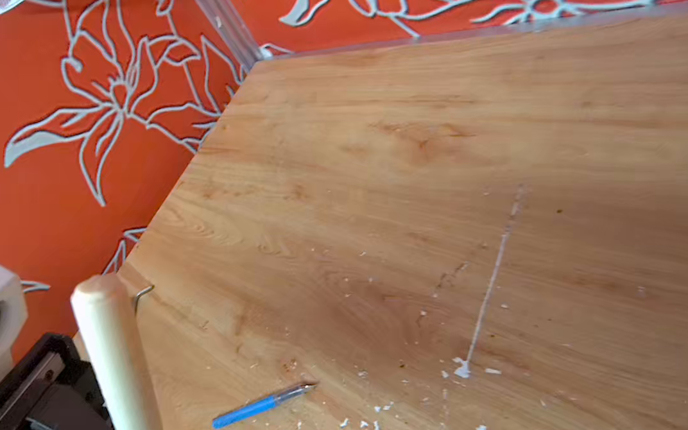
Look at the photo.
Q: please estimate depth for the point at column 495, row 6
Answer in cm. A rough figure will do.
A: 60 centimetres
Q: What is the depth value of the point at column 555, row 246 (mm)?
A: 407 millimetres
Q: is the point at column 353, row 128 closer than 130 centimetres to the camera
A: Yes
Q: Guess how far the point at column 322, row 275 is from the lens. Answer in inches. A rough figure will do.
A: 19 inches
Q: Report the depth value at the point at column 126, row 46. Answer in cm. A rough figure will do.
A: 69 centimetres
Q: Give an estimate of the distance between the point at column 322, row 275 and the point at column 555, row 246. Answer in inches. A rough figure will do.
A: 8 inches
